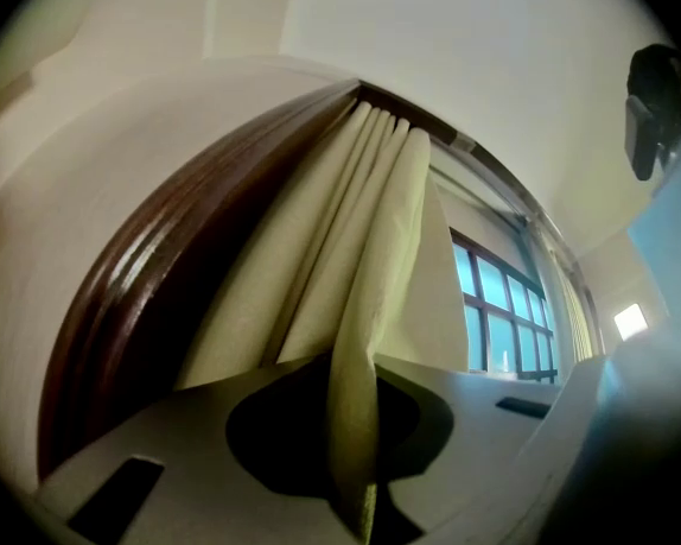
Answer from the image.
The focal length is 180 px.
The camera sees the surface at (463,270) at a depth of 62.6 centimetres.
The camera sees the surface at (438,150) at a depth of 69.9 centimetres.
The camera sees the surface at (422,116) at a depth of 41.3 centimetres.
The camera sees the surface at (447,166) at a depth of 76.2 centimetres.
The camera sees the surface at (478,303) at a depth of 57.3 centimetres.
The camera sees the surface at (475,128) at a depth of 47.2 centimetres.
